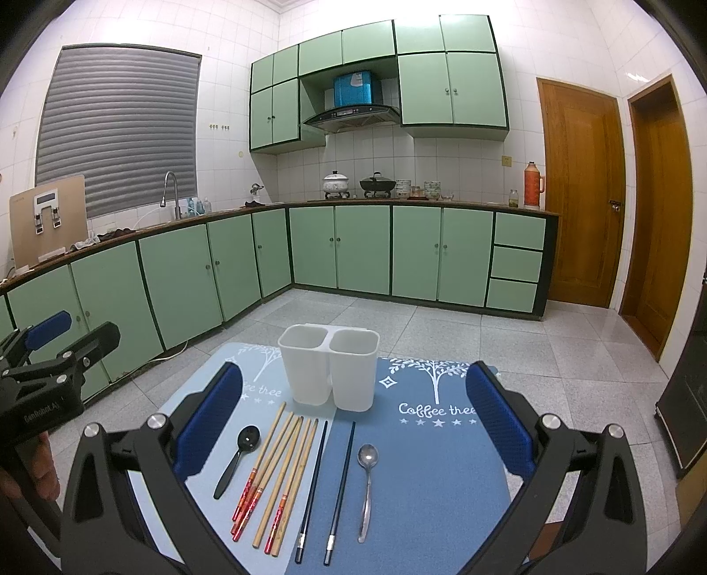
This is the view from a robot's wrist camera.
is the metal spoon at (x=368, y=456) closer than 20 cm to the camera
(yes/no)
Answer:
no
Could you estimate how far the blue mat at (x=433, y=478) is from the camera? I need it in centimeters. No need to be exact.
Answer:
Roughly 29 cm.
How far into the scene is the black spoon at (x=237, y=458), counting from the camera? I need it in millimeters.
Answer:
Looks like 308 mm.
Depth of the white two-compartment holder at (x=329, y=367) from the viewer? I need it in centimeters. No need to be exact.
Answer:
It's about 40 cm away.
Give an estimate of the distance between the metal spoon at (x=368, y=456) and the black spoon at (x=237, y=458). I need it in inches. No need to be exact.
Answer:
Best guess: 7 in.
